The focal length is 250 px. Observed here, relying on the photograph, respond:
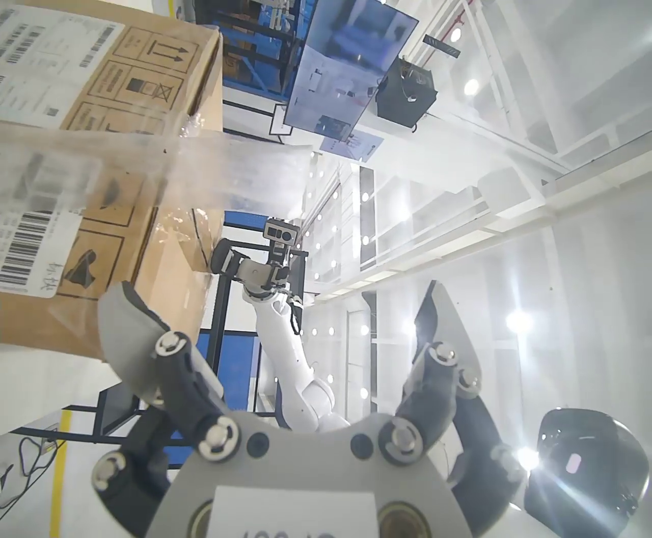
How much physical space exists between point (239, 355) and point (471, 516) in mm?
3172

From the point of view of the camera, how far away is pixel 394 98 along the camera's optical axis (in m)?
3.266

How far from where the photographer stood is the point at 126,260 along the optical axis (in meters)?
0.119

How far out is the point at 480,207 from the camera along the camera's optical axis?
4.983m

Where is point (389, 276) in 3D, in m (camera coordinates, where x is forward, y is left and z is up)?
(5.773, -1.843, -0.084)

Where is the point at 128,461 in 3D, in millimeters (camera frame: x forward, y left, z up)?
(68, 55, -56)

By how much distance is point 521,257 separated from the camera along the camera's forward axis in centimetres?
462.5

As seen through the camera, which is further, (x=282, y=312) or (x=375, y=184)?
(x=375, y=184)

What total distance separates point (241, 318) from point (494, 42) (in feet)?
18.021

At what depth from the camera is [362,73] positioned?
7.344 ft

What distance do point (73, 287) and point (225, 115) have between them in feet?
13.722

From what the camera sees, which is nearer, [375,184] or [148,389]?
[148,389]

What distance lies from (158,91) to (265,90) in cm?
358.3

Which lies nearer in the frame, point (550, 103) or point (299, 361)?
point (299, 361)

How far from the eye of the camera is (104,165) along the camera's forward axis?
123mm

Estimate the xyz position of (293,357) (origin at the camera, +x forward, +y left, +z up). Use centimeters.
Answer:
(56.3, 4.1, -19.4)

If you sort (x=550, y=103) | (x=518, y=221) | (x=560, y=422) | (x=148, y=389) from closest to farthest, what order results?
(x=148, y=389) < (x=560, y=422) < (x=550, y=103) < (x=518, y=221)

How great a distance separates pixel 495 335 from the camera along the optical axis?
4.635 m

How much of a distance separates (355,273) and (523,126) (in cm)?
395.4

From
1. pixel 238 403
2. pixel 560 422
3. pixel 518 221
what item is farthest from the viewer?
pixel 518 221

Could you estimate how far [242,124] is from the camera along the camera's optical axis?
3.539 metres

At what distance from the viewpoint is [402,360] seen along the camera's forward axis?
5217mm

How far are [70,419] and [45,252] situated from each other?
1723mm
